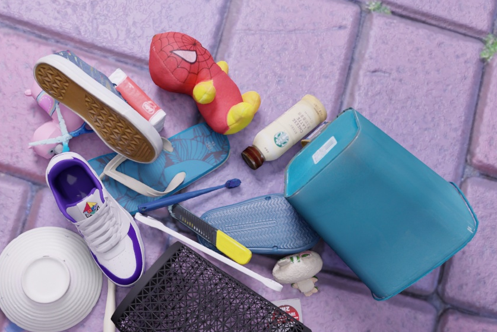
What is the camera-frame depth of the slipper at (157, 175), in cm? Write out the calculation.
Edge pixels: (109, 192), (225, 135)
Actual size across the line of sight ≈ 22.0 cm
Apparent size = √((225 - 109)² + (192 - 135)²) = 129 px
Focal length ≈ 540 px
Distance from the camera = focal length × actual size / apparent size = 540 × 22.0 / 129 = 92.1 cm
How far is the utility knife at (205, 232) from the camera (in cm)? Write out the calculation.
Edge pixels: (168, 207), (249, 261)
Actual size across the line of sight ≈ 16.2 cm
Apparent size = √((249 - 168)² + (261 - 207)²) = 97 px
Distance from the camera = focal length × actual size / apparent size = 540 × 16.2 / 97 = 90.2 cm
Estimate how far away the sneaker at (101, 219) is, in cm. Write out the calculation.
Edge pixels: (55, 156), (139, 278)
Actual size across the line of sight ≈ 23.2 cm
Apparent size = √((139 - 55)² + (278 - 156)²) = 148 px
Distance from the camera = focal length × actual size / apparent size = 540 × 23.2 / 148 = 84.6 cm
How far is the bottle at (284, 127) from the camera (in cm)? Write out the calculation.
Edge pixels: (245, 163), (321, 102)
Actual size across the line of sight ≈ 17.0 cm
Apparent size = √((321 - 245)² + (163 - 102)²) = 97 px
Distance from the camera = focal length × actual size / apparent size = 540 × 17.0 / 97 = 94.6 cm
